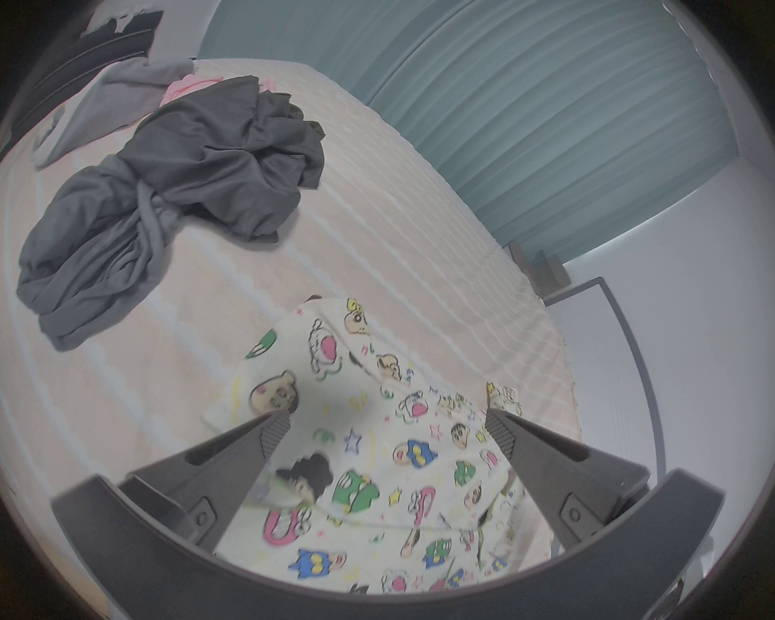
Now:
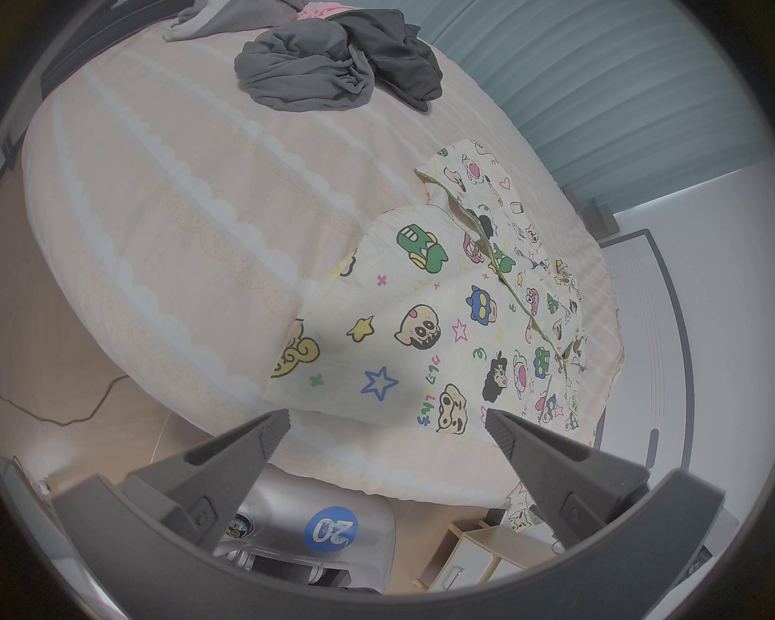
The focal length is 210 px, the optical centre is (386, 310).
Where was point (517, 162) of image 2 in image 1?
[443, 252]
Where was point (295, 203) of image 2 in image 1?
out of view
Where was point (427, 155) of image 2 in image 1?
[236, 361]
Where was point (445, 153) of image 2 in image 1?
[267, 344]
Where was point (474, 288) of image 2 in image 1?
[301, 552]
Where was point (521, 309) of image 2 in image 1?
[393, 531]
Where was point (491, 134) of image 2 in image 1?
[406, 224]
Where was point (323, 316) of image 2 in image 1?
out of view
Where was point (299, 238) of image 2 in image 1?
out of view
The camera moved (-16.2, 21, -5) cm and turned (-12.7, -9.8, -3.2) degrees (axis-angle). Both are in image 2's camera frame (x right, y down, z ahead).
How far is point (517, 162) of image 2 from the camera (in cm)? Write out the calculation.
In image 1: (443, 252)
Lens distortion: too large to triangulate
Depth ≈ 49.1 cm
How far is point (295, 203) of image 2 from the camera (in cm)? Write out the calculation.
In image 1: out of view, so can't triangulate
Depth ≈ 14.2 cm
